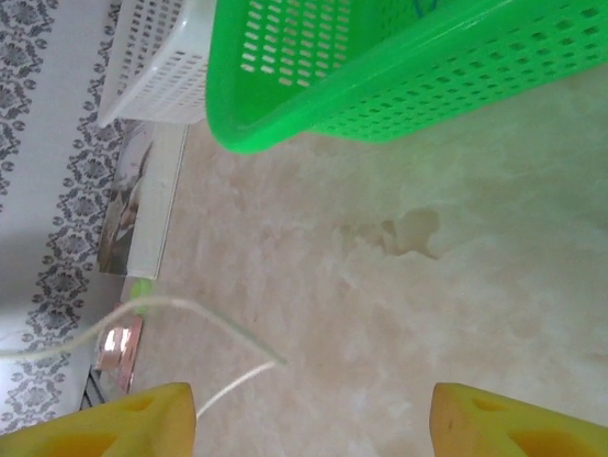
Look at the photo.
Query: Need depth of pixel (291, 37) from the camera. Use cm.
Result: 27.3 centimetres
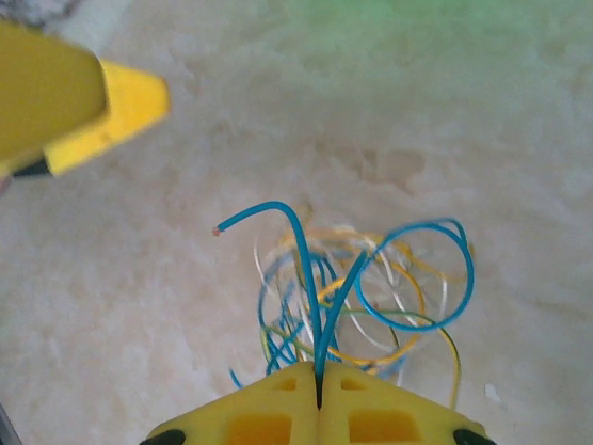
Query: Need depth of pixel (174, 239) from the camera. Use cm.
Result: 30.1 centimetres
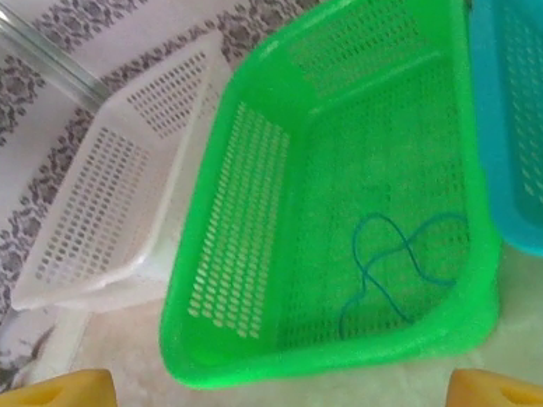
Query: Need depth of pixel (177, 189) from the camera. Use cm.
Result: 53.2 centimetres
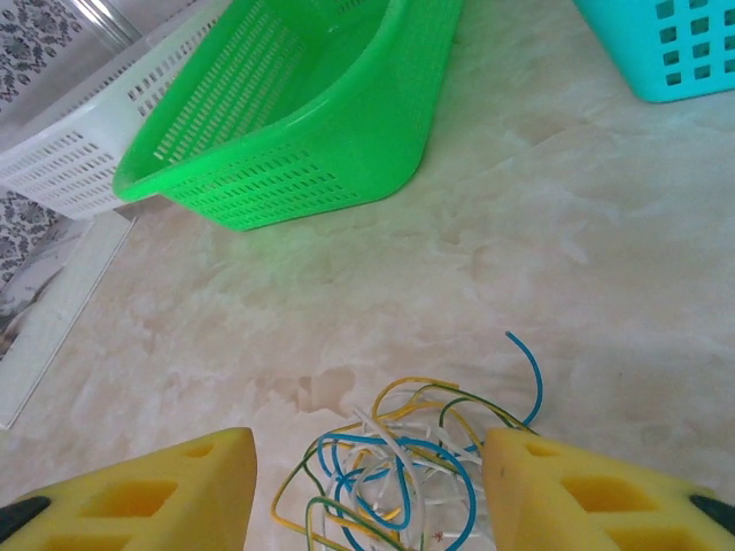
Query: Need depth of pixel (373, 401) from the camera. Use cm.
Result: 22.4 centimetres
